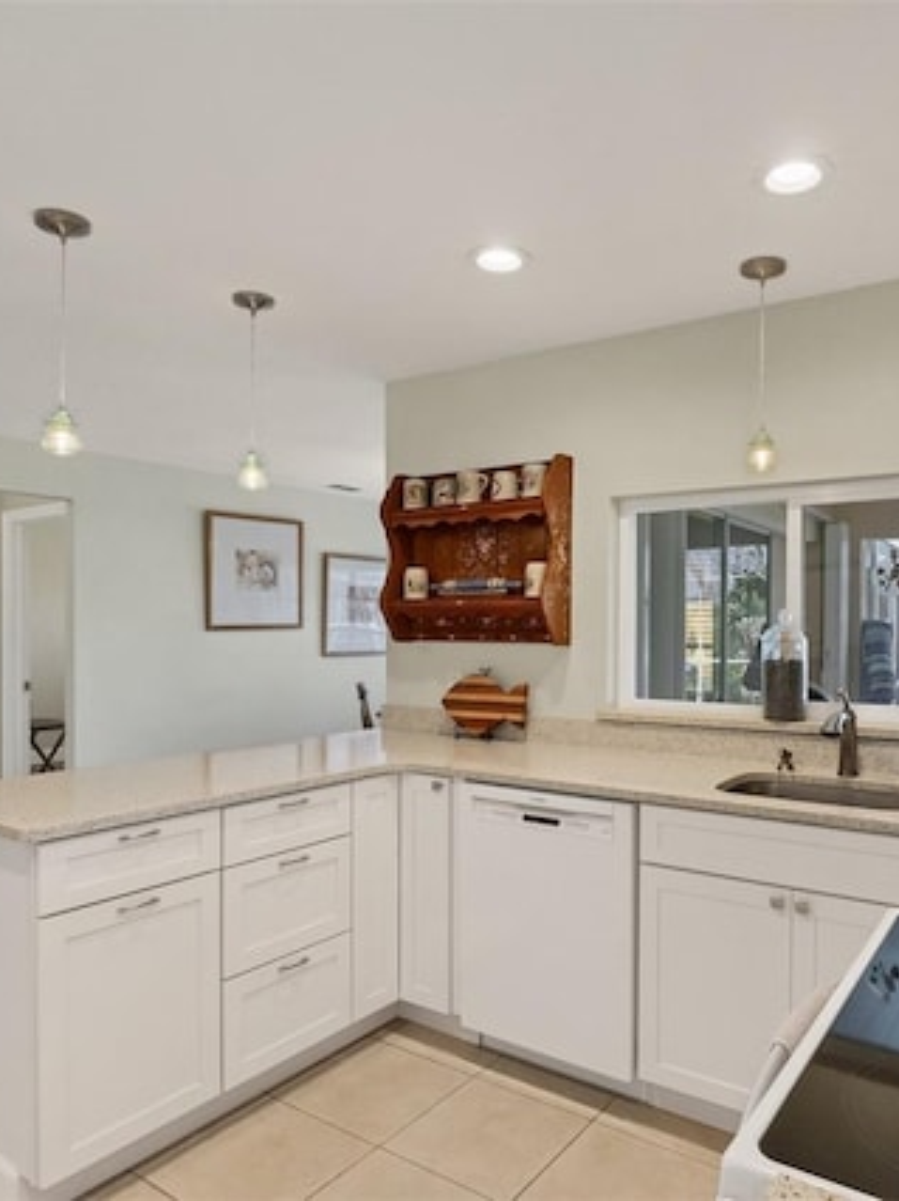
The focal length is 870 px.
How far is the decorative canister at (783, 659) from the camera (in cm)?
281.7
